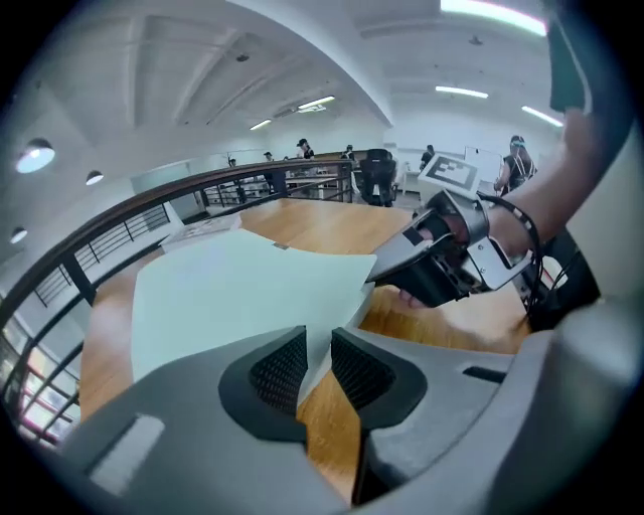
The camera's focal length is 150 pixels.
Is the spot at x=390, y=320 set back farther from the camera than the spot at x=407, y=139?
nope
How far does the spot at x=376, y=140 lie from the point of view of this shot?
Maybe 4.04m.
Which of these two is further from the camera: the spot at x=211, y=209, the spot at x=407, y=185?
That would be the spot at x=211, y=209.
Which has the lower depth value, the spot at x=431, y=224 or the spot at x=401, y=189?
The spot at x=431, y=224 is nearer.
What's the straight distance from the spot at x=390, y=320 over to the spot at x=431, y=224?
Best guess: 0.14m.
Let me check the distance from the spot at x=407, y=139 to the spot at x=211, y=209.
Looks like 7.07m.
